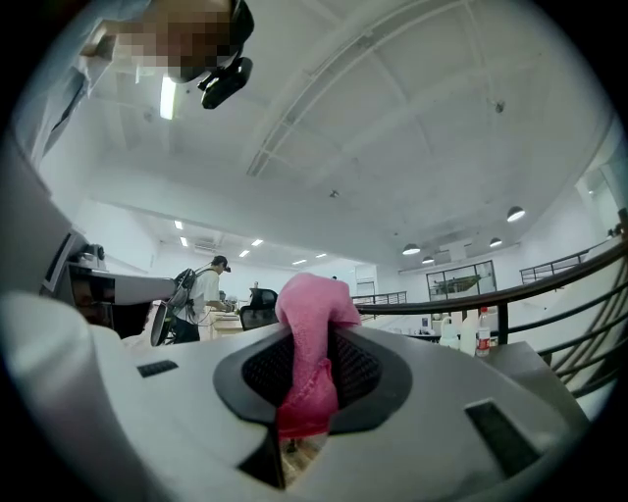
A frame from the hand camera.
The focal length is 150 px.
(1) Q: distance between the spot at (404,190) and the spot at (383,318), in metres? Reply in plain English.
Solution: Estimated: 4.4 metres.
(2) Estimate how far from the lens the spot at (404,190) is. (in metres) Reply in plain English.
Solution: That's 3.3 metres.
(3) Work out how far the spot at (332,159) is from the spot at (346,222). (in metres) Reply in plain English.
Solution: My estimate is 1.9 metres.
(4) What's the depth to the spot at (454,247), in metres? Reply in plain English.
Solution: Close to 4.5 metres.
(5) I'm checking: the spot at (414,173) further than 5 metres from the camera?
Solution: No
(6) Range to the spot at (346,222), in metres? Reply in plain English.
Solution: The camera is 4.2 metres from the spot at (346,222).
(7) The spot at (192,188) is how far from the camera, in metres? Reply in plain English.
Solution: It's roughly 2.1 metres from the lens.
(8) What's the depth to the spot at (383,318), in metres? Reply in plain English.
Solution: About 5.0 metres.
